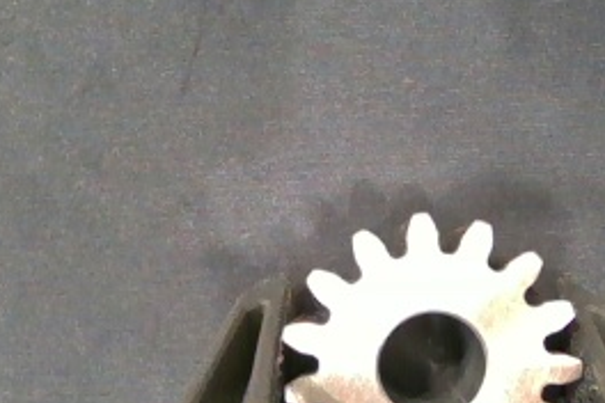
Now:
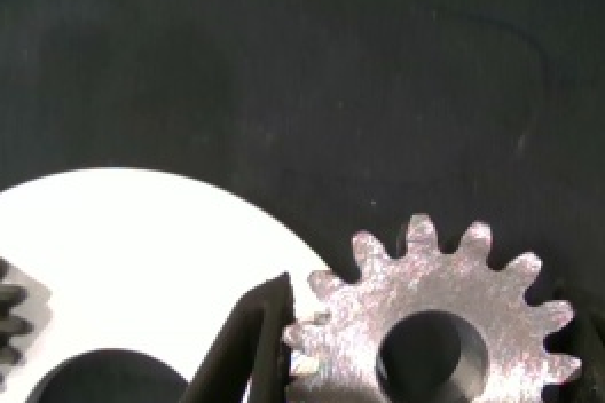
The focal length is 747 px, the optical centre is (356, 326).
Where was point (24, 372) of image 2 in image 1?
out of view
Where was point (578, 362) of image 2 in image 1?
on the gripper
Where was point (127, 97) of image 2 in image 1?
out of view
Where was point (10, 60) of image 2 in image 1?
out of view
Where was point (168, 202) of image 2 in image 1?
out of view
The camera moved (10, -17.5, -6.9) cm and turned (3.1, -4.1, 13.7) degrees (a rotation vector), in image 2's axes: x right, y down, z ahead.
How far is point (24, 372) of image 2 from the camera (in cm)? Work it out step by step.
In image 1: out of view, so can't triangulate
Depth by eye ≈ 18.3 cm
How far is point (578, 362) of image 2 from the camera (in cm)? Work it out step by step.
In image 1: it moves with the camera, so can't triangulate
Depth by eye ≈ 10.3 cm
